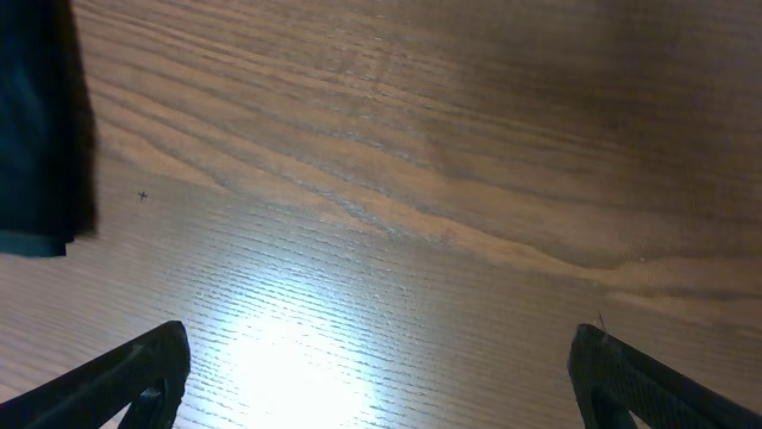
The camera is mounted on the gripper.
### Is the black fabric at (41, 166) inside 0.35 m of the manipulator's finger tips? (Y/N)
Y

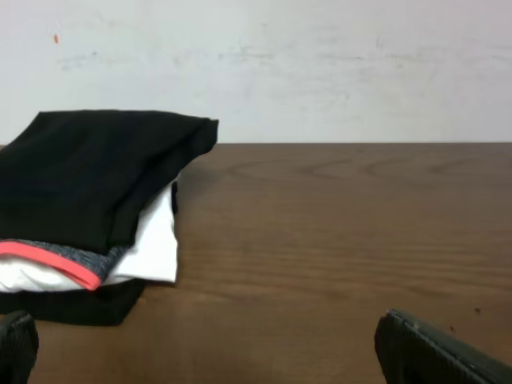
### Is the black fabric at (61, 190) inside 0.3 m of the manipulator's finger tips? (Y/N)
Y

